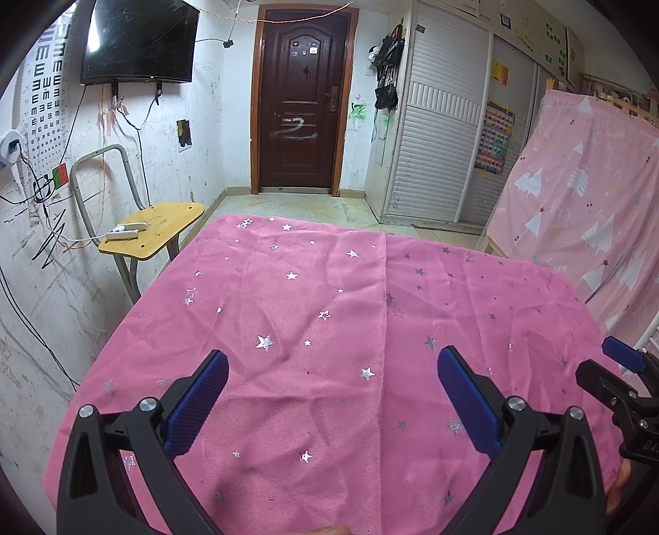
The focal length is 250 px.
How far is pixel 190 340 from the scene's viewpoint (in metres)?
0.164

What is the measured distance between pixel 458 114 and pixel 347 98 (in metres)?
1.015

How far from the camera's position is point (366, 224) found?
2071mm

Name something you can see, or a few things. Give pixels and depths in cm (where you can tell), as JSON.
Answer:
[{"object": "brown door", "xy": [300, 103], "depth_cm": 195.8}, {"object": "pink patterned sheet", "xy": [584, 197]}, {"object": "white power strip", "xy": [125, 230], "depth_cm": 65.8}, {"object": "yellow chair", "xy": [152, 230], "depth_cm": 67.8}]

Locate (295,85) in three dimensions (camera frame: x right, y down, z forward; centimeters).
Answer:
(-33.9, -182.8, 183.4)

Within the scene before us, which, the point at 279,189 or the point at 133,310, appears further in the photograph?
the point at 279,189

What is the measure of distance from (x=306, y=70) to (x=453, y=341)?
256.0 centimetres

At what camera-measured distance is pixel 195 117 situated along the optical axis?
4.488 ft

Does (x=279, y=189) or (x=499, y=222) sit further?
(x=279, y=189)

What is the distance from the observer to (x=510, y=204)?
1.328 m

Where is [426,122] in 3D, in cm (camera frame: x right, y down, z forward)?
(71.8, -119.9, 155.3)

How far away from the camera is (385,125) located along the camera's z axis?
69.32 inches

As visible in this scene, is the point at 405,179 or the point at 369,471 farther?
the point at 405,179

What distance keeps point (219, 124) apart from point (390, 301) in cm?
246.7

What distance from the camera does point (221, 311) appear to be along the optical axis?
0.191 metres

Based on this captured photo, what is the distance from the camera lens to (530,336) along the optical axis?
0.197 m

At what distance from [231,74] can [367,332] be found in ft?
8.456

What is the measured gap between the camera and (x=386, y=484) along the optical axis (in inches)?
4.00
